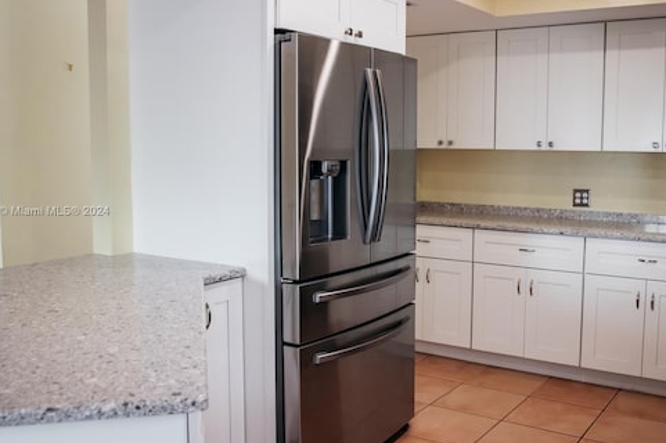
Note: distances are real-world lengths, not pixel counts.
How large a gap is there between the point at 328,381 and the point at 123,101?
4.89ft

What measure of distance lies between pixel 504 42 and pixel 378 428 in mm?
2589

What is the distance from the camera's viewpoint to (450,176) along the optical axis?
5154 millimetres

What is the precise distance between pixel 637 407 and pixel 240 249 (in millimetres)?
2361

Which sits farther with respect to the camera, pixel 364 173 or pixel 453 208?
pixel 453 208

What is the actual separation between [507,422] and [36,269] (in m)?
2.31

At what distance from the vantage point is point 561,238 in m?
4.09

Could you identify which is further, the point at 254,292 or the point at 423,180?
the point at 423,180

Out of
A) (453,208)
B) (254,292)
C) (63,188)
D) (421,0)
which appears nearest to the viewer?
(254,292)

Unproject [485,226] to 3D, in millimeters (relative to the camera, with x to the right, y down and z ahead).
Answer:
(926, 30, 4309)

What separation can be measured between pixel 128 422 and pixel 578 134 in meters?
3.56

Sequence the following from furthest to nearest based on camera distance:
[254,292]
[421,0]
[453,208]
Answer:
1. [453,208]
2. [421,0]
3. [254,292]

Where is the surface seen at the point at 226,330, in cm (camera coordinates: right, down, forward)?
(-41, 42, 280)

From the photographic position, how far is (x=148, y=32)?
122 inches

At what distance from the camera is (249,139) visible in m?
2.80

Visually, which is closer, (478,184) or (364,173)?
(364,173)

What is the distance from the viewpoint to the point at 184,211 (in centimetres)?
306

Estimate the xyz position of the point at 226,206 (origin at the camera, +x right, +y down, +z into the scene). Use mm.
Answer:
(-426, -59, 2905)

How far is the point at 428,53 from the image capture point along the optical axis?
15.7 feet

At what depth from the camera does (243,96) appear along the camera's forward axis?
2.80 metres

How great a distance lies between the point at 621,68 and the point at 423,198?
171 cm

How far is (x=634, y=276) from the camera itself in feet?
12.7

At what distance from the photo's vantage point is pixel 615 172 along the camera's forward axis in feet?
14.7
